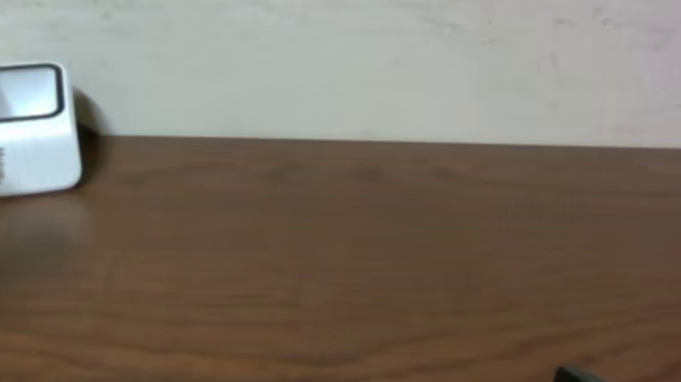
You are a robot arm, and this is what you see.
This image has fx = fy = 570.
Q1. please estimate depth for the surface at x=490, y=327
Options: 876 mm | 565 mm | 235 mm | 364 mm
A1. 364 mm

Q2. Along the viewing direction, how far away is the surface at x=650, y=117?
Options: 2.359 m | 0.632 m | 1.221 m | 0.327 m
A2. 0.632 m

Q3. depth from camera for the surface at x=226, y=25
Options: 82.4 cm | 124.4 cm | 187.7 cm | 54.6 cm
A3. 54.6 cm

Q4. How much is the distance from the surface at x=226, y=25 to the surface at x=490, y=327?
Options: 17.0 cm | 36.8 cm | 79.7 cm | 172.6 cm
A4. 36.8 cm

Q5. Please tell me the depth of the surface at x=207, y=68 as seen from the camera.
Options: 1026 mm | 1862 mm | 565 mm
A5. 565 mm

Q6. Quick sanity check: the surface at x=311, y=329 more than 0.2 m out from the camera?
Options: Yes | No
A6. Yes

